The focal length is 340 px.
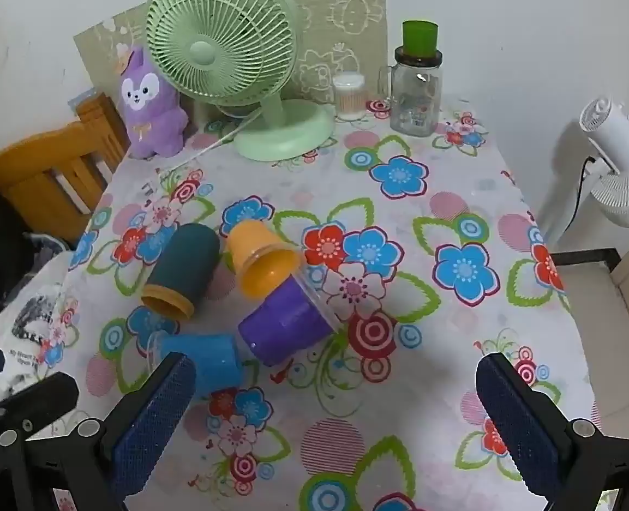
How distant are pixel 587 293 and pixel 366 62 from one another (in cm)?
122.8

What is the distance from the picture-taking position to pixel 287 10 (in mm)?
295

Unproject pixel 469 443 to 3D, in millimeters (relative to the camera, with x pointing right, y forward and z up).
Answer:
(139, 249, -172)

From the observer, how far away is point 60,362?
352 millimetres

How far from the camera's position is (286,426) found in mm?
287

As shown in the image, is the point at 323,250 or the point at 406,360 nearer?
the point at 406,360

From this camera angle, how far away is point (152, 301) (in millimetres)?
363

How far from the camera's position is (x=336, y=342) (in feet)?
1.08

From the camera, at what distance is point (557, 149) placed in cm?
65.0

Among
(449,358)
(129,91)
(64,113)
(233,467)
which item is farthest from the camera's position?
(64,113)

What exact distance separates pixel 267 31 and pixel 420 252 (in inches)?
12.23

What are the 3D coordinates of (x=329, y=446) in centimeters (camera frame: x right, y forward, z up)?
(1.2, 27.0, -17.4)

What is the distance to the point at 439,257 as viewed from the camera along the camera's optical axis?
37.0 centimetres

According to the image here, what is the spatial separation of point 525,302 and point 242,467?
0.34 metres

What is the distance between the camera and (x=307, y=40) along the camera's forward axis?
505 mm

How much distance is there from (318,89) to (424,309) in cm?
46.4

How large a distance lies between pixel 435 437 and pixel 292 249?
22.8 cm

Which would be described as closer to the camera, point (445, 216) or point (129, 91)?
point (445, 216)

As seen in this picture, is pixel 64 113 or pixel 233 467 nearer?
pixel 233 467

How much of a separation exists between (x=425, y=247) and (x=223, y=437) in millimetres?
304

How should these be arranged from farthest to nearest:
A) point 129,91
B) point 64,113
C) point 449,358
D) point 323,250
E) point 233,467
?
point 64,113 → point 129,91 → point 323,250 → point 449,358 → point 233,467

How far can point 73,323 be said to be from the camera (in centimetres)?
38.6

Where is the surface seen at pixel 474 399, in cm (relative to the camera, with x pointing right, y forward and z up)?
(15.1, 27.2, -13.7)
